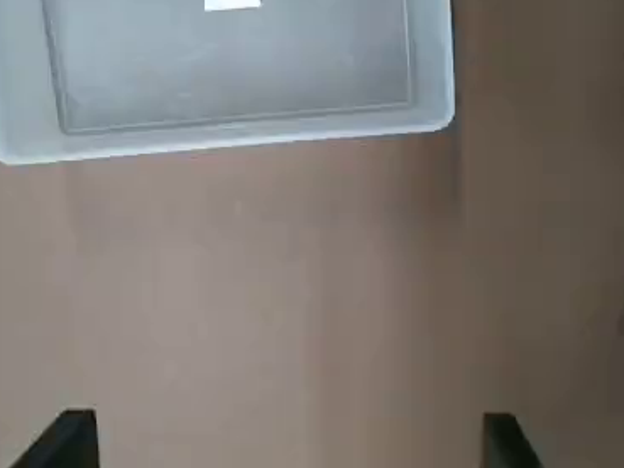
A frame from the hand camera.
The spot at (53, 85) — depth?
541 mm
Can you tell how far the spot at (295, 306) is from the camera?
577 mm
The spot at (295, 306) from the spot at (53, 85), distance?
275 mm
